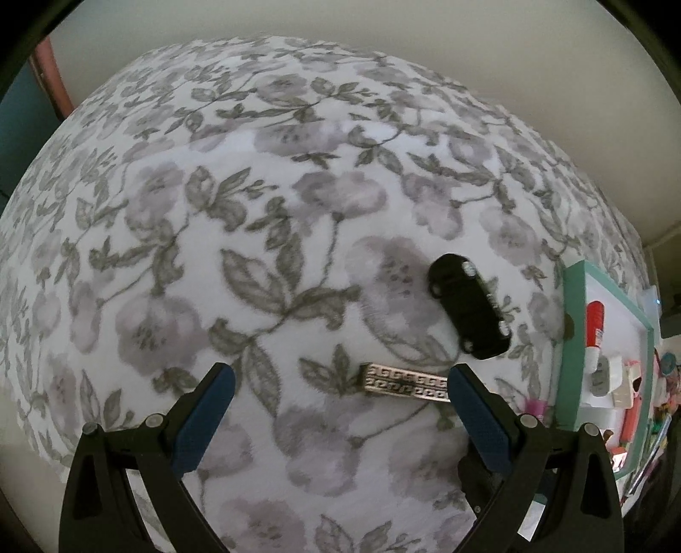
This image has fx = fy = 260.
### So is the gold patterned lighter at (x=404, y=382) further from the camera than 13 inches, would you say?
No.

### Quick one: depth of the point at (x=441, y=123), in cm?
Somewhere near 22.6 centimetres.

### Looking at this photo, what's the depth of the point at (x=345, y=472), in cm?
13.1 centimetres or so.

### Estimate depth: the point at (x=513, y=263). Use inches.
It's 7.4 inches away.

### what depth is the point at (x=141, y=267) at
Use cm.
The depth is 15.0 centimetres.

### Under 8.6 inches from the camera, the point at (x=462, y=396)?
Yes.

